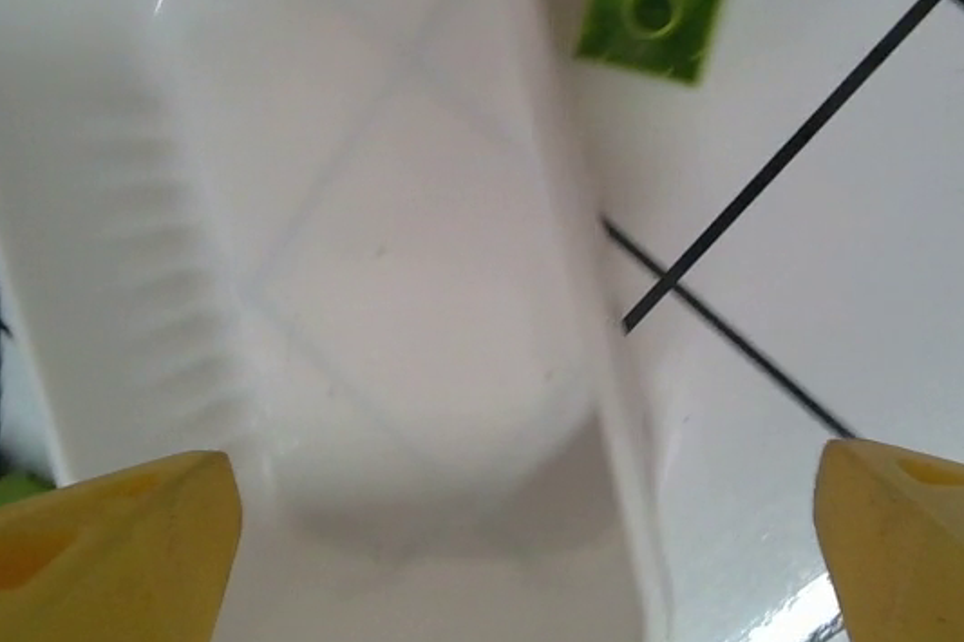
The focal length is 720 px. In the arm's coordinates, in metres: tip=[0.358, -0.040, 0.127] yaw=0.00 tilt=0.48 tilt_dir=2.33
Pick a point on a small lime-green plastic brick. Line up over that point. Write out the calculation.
Small lime-green plastic brick: at (650, 15)
Where the gripper would land: (660, 293)
Error right in the picture: about 0.001 m
Error up in the picture: about 0.073 m
Picture right, in the arm's axes = (cos(yaw), sin(yaw)) = (cos(0.00), sin(0.00)) = (1.000, 0.000)
Picture up, in the arm's axes = (-sin(yaw), cos(yaw)) = (0.000, 1.000)
Move = error right * picture right + error up * picture up = 0.001 * (1.000, 0.000) + 0.073 * (0.000, 1.000) = (0.001, 0.073) m
New position = tip + move = (0.358, -0.040) + (0.001, 0.073) = (0.359, 0.033) m
Length of the move = sqrt(0.001^2 + 0.073^2) = 0.073 m
Lined up to begin with (within 0.02 m)? 0.073 >= 0.02, so no
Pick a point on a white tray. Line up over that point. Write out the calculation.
White tray: at (277, 176)
Where the gripper would land: (660, 293)
Error right in the picture: about -0.125 m
Error up in the picture: about 0.034 m
Picture right, in the arm's axes = (cos(yaw), sin(yaw)) = (cos(0.00), sin(0.00)) = (1.000, 0.000)
Picture up, in the arm's axes = (-sin(yaw), cos(yaw)) = (0.000, 1.000)
Move = error right * picture right + error up * picture up = -0.125 * (1.000, 0.000) + 0.034 * (0.000, 1.000) = (-0.125, 0.034) m
New position = tip + move = (0.358, -0.040) + (-0.125, 0.034) = (0.233, -0.006) m
Length of the move = sqrt((-0.125)^2 + 0.034^2) = 0.130 m
Lined up to begin with (within 0.02 m)? 0.130 >= 0.02, so no
